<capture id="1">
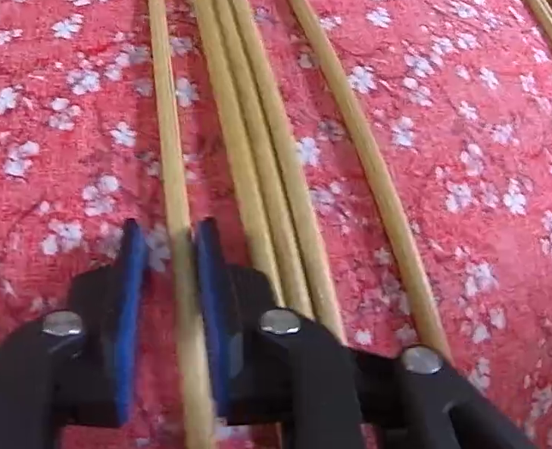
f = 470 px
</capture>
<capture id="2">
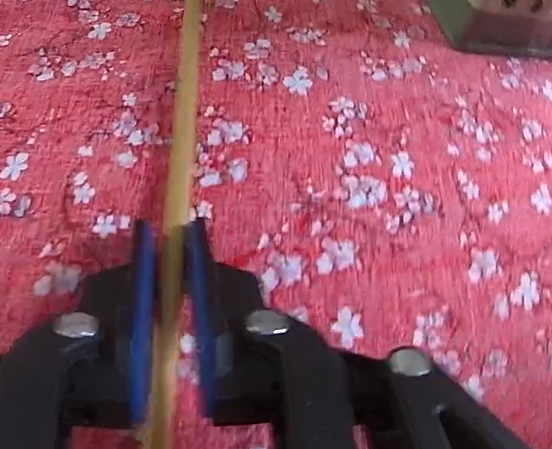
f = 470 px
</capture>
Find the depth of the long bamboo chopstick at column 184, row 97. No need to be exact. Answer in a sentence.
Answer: It's 149 mm away.
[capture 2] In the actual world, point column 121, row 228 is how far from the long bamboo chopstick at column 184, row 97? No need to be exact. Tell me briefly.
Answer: Straight line: 50 mm.
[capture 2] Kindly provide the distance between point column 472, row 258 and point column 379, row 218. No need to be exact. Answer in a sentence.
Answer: I get 36 mm.
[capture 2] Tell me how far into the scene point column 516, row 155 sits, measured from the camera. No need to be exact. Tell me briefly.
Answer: Approximately 170 mm.
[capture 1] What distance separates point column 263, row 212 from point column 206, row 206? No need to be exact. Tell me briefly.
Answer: Just about 17 mm.
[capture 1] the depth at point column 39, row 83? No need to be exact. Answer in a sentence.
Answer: Point column 39, row 83 sits about 140 mm away.
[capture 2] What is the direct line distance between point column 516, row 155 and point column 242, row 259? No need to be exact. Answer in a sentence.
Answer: The distance is about 119 mm.
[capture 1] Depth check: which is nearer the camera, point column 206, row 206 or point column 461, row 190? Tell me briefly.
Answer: Should be point column 206, row 206.
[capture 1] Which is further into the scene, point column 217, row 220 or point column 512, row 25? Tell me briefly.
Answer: Point column 512, row 25, by depth.
